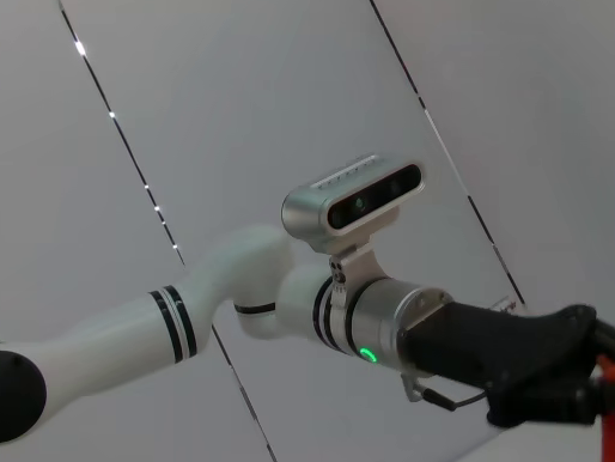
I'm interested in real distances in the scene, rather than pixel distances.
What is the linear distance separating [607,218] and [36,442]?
2.393 ft

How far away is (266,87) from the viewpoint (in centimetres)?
102.4

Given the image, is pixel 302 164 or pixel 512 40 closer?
pixel 512 40

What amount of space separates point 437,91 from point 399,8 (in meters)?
0.133

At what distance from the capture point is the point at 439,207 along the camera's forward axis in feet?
3.460

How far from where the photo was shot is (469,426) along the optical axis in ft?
3.280

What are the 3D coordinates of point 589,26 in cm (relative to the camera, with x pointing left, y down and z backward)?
(-29.1, -21.1, -74.9)

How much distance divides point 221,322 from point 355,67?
41.6 cm

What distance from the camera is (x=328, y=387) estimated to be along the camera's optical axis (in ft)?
3.206

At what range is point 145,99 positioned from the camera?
3.214ft

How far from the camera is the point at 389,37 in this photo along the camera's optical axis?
107.6 cm

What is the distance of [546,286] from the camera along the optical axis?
0.984 meters

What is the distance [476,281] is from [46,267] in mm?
585

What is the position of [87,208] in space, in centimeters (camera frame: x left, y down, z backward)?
(28.2, -2.9, -93.7)

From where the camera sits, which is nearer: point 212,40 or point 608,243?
point 608,243

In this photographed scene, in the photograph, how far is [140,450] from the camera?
921mm

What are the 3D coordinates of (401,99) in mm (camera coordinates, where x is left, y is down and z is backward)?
(-139, -194, -1068)

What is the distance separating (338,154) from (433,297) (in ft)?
1.748

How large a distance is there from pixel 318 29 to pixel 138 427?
0.603 metres

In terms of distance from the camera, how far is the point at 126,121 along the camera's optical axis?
96.9 cm
